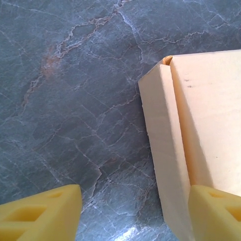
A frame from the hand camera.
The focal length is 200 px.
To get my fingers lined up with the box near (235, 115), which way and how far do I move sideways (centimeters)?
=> right by 5.5
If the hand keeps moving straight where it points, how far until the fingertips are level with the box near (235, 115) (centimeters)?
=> 2.9
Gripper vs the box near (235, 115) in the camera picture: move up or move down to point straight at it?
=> up
